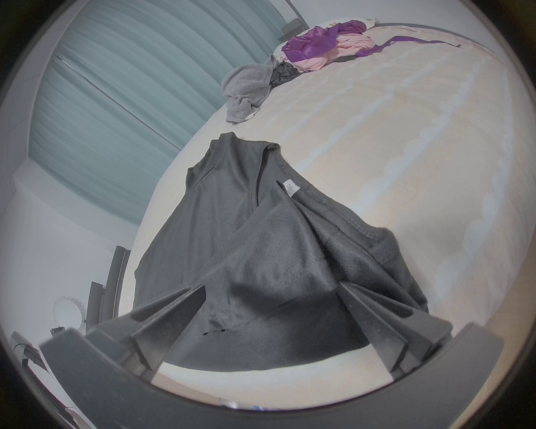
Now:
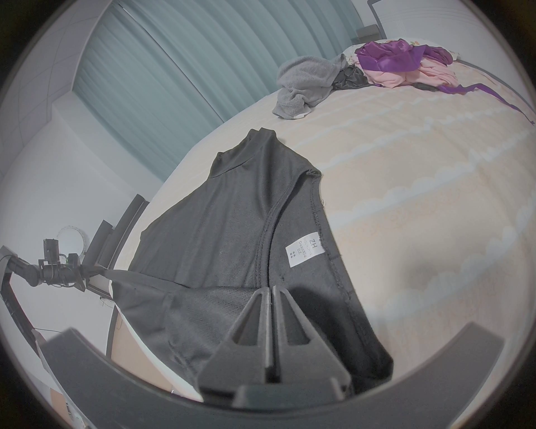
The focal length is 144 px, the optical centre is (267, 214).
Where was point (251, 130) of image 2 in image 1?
[212, 141]
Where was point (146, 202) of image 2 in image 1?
[128, 250]
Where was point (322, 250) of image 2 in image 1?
[298, 187]
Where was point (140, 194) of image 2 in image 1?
[119, 245]
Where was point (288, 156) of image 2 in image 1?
[250, 145]
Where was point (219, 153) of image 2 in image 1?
[189, 169]
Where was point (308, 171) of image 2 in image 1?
[269, 146]
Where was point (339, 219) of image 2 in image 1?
[302, 165]
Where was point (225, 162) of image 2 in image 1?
[197, 173]
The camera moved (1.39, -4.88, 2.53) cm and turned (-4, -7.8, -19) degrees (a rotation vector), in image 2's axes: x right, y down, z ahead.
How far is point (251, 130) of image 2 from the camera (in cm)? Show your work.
Match in image 1: (212, 141)
Lens distortion: too large to triangulate
Depth ≈ 33.3 cm
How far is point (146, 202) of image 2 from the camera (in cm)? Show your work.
Match in image 1: (128, 250)
Lens distortion: too large to triangulate
Depth ≈ 185.9 cm
